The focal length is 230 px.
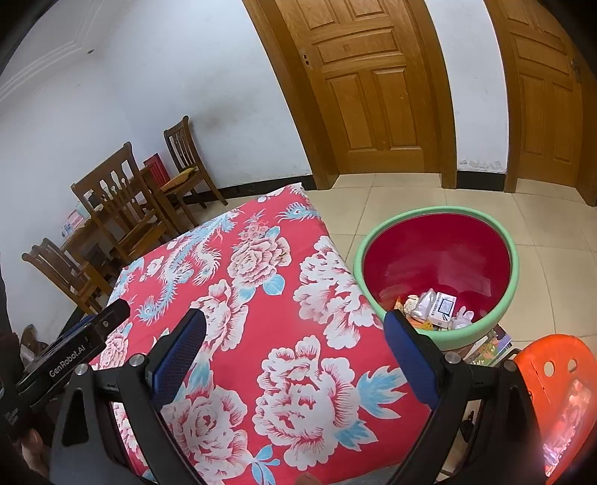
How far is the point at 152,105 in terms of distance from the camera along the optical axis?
63.77 inches

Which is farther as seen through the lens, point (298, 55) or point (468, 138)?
point (298, 55)

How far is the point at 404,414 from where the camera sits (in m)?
0.141

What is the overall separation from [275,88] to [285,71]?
15.1 cm

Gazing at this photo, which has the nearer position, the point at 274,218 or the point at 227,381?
the point at 227,381

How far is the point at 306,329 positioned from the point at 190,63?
6.547 feet

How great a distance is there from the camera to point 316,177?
158.8 cm

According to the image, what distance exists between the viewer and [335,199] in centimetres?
150.1

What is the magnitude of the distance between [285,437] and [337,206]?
53.78 inches

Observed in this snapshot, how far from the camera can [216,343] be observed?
10.51 inches

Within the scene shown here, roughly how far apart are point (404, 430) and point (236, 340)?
21.6 cm

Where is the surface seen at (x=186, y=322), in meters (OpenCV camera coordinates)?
(-0.051, 0.035, 0.094)

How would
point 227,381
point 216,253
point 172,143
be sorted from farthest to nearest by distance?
point 172,143 > point 216,253 > point 227,381

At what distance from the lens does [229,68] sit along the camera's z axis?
3.901 feet

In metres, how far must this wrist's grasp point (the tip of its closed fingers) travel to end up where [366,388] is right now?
0.121

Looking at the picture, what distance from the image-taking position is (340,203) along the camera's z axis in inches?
57.02

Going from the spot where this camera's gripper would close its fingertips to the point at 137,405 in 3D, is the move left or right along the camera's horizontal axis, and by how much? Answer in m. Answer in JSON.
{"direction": "left", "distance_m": 0.050}

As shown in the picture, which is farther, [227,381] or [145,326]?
[145,326]

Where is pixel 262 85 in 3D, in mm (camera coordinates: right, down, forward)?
(-223, -1064, 1233)

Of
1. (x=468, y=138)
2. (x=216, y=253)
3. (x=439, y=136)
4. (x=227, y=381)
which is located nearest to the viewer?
(x=227, y=381)

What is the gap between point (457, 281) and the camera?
0.389 meters

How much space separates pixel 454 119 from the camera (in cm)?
88.0

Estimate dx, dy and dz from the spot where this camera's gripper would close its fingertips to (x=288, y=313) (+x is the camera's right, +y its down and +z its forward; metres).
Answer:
(-0.011, 0.044, 0.142)

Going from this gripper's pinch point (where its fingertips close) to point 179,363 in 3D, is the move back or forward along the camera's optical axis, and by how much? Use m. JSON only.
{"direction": "back", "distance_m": 0.050}

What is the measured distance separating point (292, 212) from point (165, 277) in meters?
0.305

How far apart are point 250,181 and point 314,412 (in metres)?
1.931

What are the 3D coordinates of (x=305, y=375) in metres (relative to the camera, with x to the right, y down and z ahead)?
(0.008, 0.128, 0.204)
